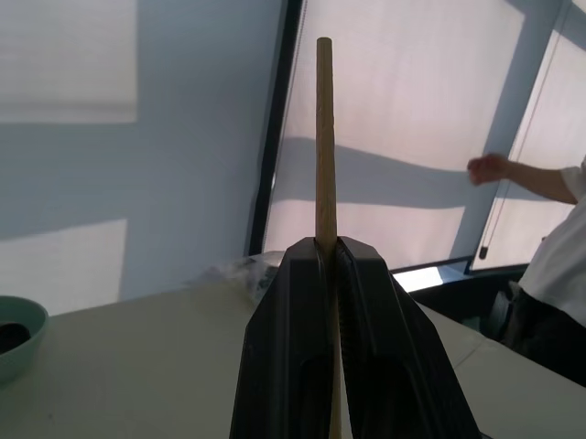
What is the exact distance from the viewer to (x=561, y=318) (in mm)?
868

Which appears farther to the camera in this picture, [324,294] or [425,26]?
[425,26]

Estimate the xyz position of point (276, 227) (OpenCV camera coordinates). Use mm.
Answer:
(-44, 15, 1034)

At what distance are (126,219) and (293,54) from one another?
537 mm

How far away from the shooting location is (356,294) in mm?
69

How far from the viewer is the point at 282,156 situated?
3.158 ft

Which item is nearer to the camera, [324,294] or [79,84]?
[324,294]

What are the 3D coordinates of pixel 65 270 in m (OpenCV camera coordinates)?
(-0.432, 0.092, 0.686)

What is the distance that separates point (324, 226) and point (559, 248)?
3.328 ft

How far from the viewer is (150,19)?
25.72 inches

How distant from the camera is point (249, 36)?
31.34 inches

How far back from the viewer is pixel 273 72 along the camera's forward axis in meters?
0.868

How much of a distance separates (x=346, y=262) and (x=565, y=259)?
1020 mm

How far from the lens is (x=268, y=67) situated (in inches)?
33.64

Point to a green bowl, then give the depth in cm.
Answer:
(20, 355), 35.7 cm

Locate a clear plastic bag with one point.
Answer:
(240, 273)

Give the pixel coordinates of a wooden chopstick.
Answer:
[324, 137]

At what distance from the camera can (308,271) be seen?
7.3 centimetres

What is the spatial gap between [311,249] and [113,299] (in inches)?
31.54
